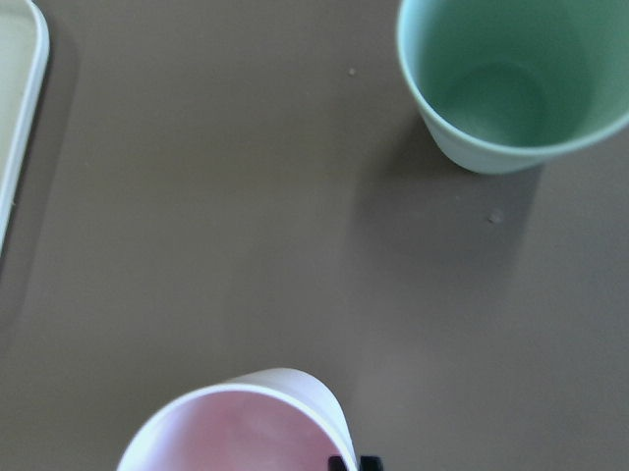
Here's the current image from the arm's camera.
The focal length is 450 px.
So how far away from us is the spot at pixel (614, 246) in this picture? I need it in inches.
7.8 inches
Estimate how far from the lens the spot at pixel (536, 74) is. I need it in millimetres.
206 millimetres
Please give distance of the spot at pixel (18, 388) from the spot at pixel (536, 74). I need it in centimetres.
32.7 centimetres
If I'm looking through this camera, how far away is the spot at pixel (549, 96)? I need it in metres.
0.203 metres
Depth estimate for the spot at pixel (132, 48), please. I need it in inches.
10.3 inches
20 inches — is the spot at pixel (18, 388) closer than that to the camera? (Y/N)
Y
